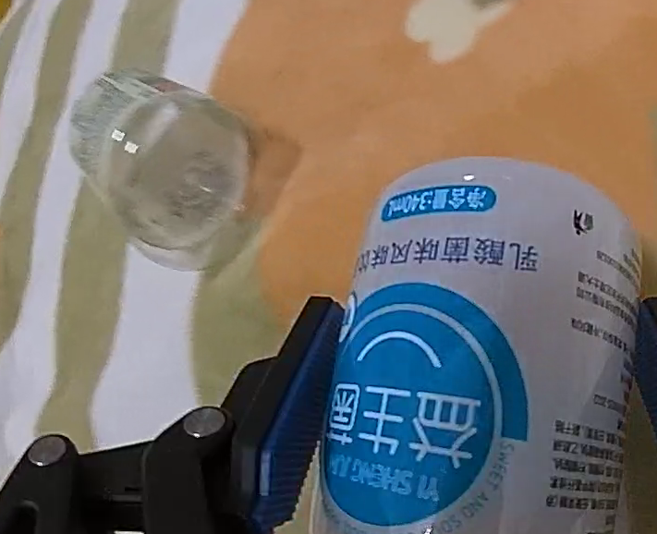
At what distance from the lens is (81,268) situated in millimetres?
298

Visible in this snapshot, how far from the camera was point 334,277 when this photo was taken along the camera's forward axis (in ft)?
0.60

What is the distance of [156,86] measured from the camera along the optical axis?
0.681 ft

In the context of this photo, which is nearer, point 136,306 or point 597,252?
point 597,252

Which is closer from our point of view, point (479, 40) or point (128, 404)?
point (479, 40)

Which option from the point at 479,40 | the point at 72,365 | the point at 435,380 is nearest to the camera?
the point at 435,380

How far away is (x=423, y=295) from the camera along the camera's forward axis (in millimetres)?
89

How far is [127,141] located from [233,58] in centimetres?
9.4

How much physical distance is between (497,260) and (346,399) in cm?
3.4

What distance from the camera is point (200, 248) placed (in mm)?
229

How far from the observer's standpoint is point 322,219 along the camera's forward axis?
19.4 cm

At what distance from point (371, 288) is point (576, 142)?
0.08 m

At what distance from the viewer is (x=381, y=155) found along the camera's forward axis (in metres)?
0.19

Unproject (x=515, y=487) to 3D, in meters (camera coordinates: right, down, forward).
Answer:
(0.025, 0.033, 0.076)

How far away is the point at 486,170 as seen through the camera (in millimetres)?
94

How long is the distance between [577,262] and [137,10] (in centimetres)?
39.6

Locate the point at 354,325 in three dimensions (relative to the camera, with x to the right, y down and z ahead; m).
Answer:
(0.004, 0.010, 0.099)

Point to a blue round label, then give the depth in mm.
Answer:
[475, 368], 81 mm
